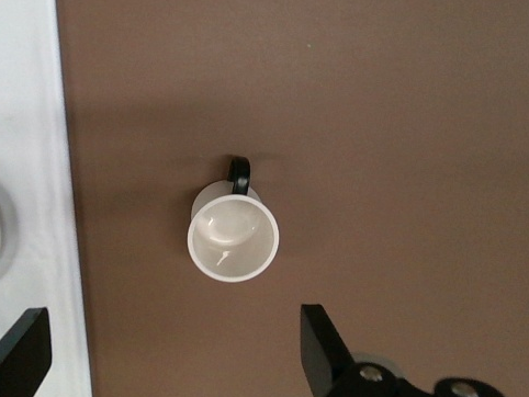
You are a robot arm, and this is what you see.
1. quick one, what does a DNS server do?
It translates domain names into IP addresses so computers can find each other.
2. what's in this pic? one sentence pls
A white mug with a black handle on a plain brown surface, with black gripper parts at the bottom edge.
3. Lateral offset, tool tip to the mug @ 233,238 in centimetres? Leave out the unit. Count right as positive.
+5.1
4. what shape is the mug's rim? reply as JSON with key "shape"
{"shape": "round"}
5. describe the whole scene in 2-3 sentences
An empty white mug with a black handle is on a brown surface, with its opening facing the camera. A white area runs down the left side. Black gripper fingers poke in from the bottom, one on the left and one on the right with visible screws.
